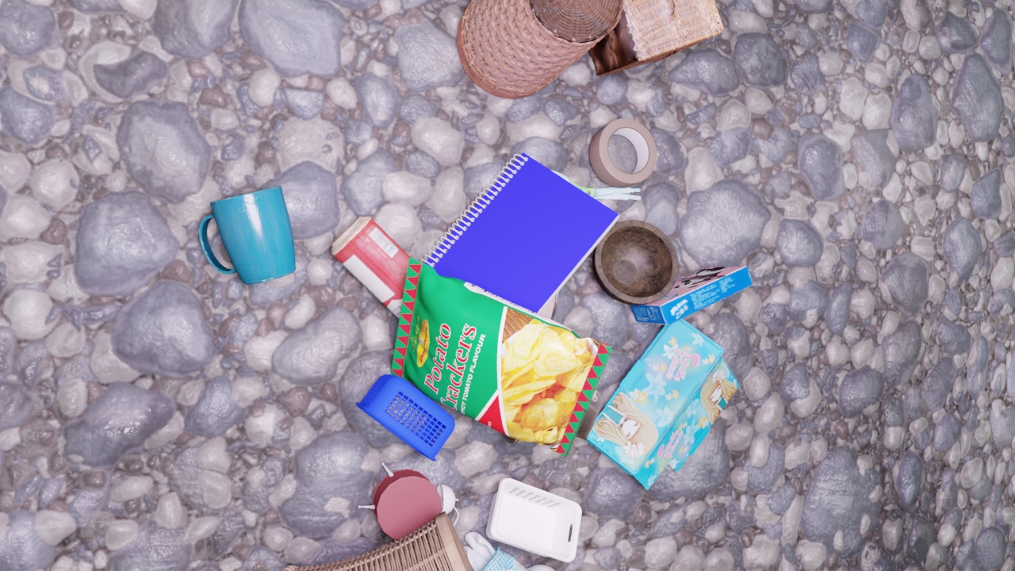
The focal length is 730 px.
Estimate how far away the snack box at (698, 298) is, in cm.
105.2
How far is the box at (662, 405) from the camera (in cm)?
106.0
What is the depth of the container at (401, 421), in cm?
91.9
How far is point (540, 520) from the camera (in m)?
0.962
